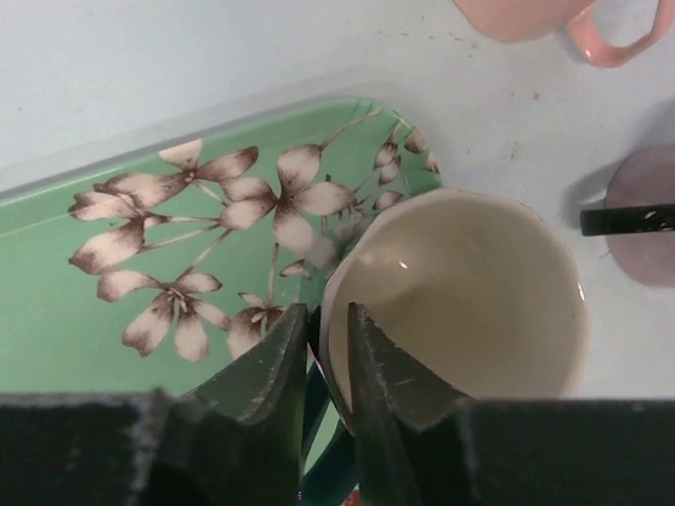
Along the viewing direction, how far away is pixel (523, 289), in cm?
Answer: around 18.3 centimetres
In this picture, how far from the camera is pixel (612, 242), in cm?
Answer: around 28.5 centimetres
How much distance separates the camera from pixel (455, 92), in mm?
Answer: around 265 millimetres
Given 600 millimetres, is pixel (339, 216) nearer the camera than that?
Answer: yes
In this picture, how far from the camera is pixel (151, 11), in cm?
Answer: around 22.5 centimetres
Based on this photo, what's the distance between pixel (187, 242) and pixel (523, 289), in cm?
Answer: around 15.1 centimetres
